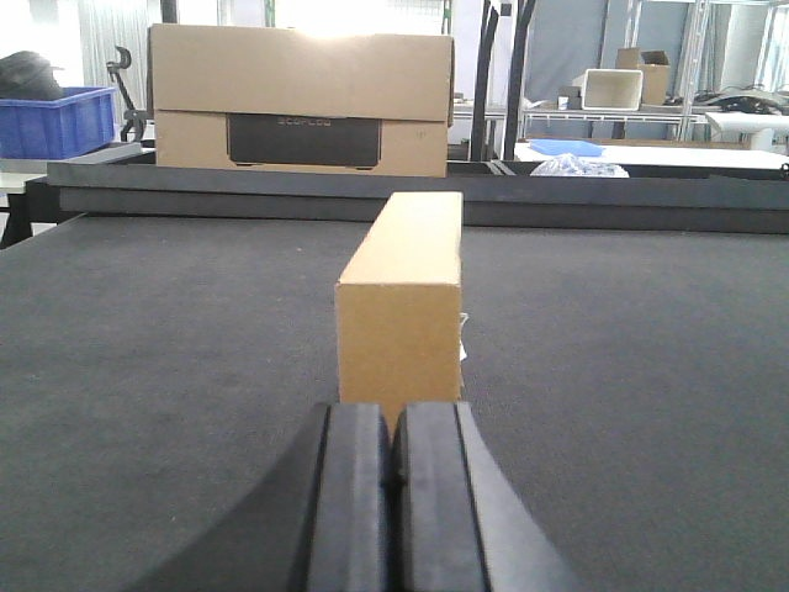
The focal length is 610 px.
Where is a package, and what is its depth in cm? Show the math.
Position in the image: (401, 310)
Opposite edges: (335, 310), (461, 312)
Apparent size = √((461 - 335)² + (312 - 310)²) = 126 px
Physical size ≈ 5.4 cm
Depth = focal length · physical size / apparent size = 610 · 5.4 / 126 = 26.1 cm
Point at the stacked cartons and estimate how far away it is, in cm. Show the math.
Position in the image: (302, 100)
Opposite edges: (149, 94), (451, 106)
Apparent size = √((451 - 149)² + (106 - 94)²) = 302 px
Physical size ≈ 49.0 cm
Depth = focal length · physical size / apparent size = 610 · 49.0 / 302 = 99.0 cm
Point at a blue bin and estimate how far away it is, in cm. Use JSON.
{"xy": [56, 117], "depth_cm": 157.4}
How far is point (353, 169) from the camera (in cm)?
99.1
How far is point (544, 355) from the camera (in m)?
0.551
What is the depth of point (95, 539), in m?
0.322
